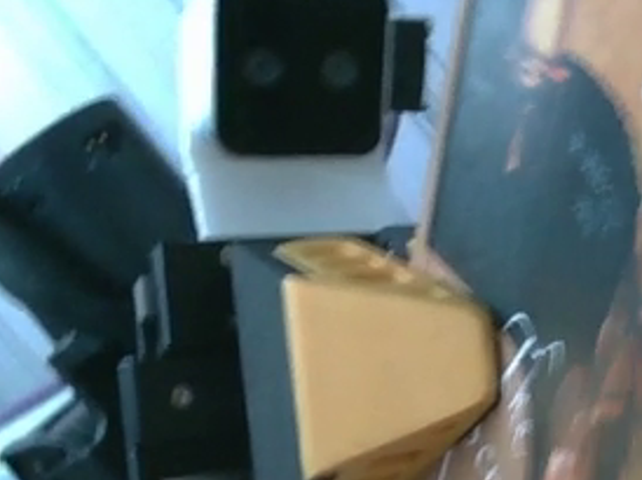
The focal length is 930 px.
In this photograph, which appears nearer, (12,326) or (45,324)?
(45,324)

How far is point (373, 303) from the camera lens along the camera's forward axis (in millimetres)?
152

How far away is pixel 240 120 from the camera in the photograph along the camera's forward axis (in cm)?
21.8

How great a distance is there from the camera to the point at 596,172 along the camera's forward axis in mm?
118

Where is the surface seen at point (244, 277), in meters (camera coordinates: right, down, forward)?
(-0.014, 0.007, 0.182)

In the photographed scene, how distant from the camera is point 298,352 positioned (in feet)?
0.513

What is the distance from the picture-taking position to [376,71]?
0.224 metres

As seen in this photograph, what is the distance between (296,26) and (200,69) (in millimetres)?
24

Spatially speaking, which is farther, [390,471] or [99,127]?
[99,127]

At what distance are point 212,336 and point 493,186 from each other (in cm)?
8.6

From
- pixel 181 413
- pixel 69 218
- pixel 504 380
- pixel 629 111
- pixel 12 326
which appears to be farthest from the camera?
pixel 12 326

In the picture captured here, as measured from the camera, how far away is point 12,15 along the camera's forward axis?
73.6 cm

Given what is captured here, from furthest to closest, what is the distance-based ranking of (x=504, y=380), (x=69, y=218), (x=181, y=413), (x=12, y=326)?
(x=12, y=326)
(x=69, y=218)
(x=181, y=413)
(x=504, y=380)

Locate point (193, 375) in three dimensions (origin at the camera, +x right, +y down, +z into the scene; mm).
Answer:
(-28, 30, 206)

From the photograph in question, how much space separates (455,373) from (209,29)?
4.15 inches

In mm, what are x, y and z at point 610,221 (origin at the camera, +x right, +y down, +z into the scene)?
(37, -3, 115)

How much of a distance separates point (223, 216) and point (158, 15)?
55.0cm

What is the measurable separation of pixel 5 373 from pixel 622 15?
0.731 metres

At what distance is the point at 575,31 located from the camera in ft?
0.402

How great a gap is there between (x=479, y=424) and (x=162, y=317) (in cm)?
8.3

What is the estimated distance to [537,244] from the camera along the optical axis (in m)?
0.132

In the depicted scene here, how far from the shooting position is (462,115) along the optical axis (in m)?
0.153

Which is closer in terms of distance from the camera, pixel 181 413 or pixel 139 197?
pixel 181 413
